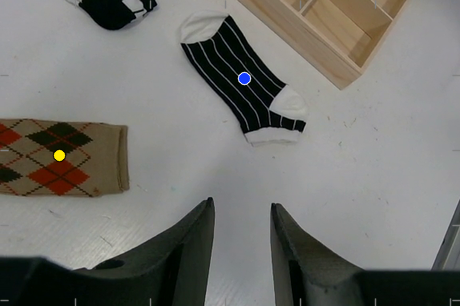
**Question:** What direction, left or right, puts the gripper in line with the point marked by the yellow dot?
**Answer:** Left.

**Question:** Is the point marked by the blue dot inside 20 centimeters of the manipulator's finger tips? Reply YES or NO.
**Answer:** NO.

